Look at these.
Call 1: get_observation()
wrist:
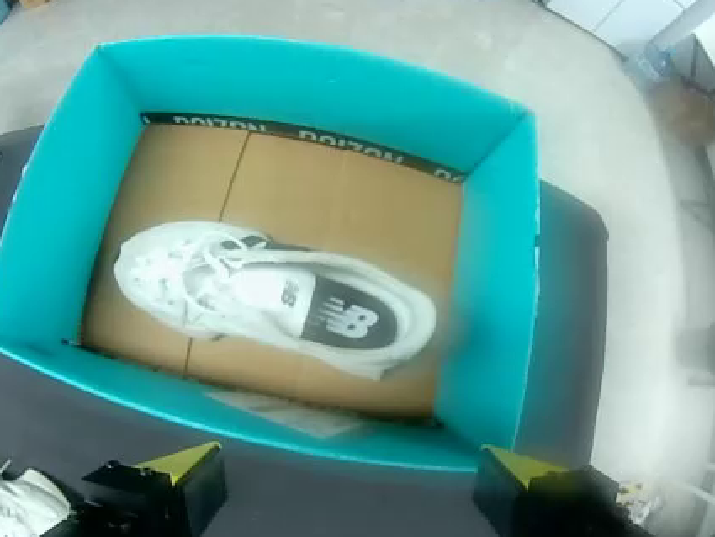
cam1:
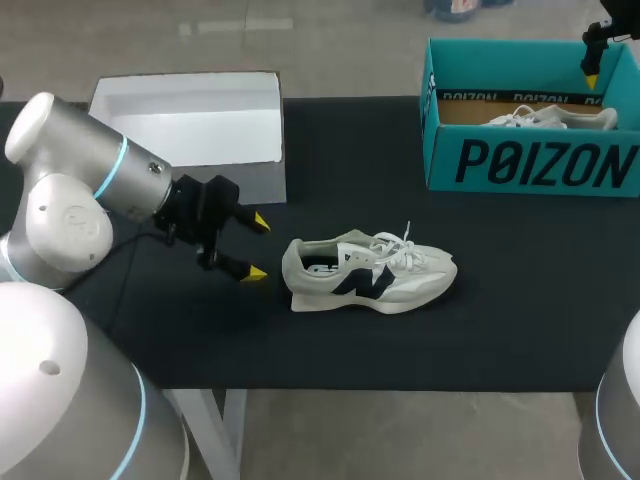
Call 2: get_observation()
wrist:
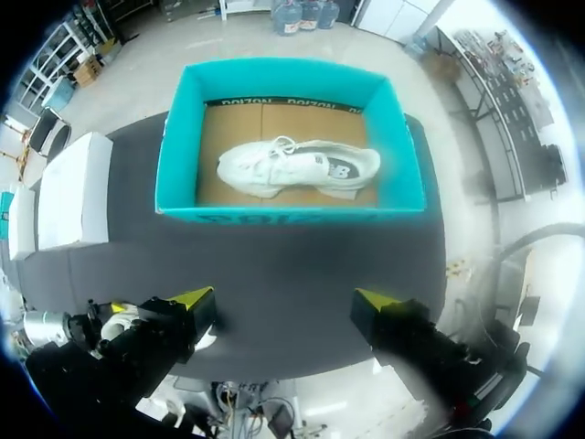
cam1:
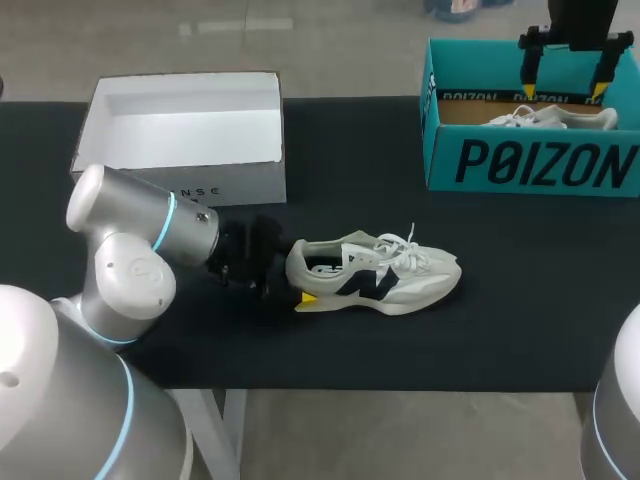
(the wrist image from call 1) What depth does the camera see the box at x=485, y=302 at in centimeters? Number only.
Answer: 29
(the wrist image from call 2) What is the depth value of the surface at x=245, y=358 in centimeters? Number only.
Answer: 35
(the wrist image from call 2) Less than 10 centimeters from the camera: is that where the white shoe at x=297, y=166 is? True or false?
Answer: false
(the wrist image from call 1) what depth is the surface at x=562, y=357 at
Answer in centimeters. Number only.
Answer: 38
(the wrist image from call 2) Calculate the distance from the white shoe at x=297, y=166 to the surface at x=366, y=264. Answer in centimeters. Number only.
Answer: 26
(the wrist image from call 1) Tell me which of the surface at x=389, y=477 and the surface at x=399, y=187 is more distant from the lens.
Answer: surface at x=399, y=187
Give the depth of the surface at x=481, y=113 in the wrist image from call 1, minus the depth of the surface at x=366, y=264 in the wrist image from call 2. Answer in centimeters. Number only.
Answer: -12
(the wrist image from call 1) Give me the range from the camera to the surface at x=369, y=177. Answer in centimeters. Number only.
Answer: 38
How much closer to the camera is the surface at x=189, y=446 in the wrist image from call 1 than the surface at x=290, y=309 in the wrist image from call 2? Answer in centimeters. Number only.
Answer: 7
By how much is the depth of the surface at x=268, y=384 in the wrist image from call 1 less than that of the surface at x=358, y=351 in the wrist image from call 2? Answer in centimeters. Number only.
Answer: 6
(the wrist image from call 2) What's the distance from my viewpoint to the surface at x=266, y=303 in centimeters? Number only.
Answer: 37
